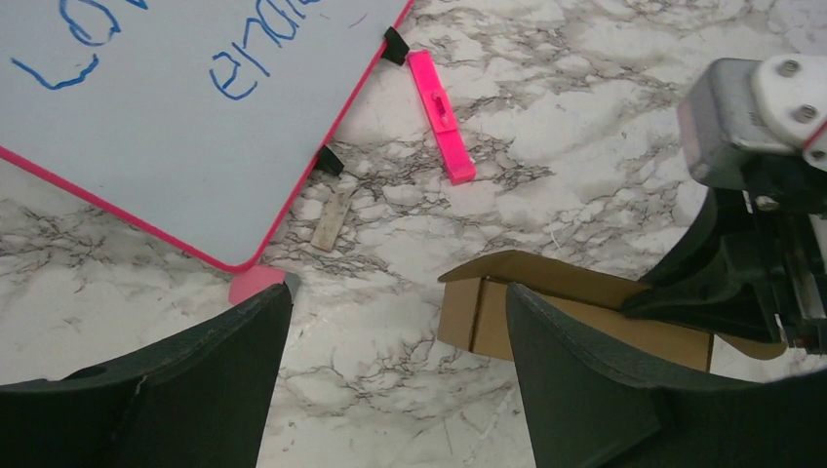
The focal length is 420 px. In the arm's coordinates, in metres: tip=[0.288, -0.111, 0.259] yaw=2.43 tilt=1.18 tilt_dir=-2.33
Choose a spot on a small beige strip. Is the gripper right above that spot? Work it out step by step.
Small beige strip: pixel (330, 219)
Spot straight below the gripper: (373, 342)
Gap right in the picture ≈ -0.045 m
Gap up in the picture ≈ 0.110 m
Picture right, in the arm's axes = (cos(yaw), sin(yaw)) = (cos(2.43), sin(2.43)) = (-0.757, 0.653)
Picture up, in the arm's axes = (-sin(yaw), cos(yaw)) = (-0.653, -0.757)
Move = gap right × picture right + gap up × picture up = -0.045 × (-0.757, 0.653) + 0.110 × (-0.653, -0.757) = (-0.038, -0.113) m
Target = tip + move = (0.288, -0.111) + (-0.038, -0.113) = (0.250, -0.224) m
Distance to move = √((-0.038)² + (-0.113)²) = 0.119 m
Lined up (within 0.02 m)? 0.119 ≥ 0.02, so no
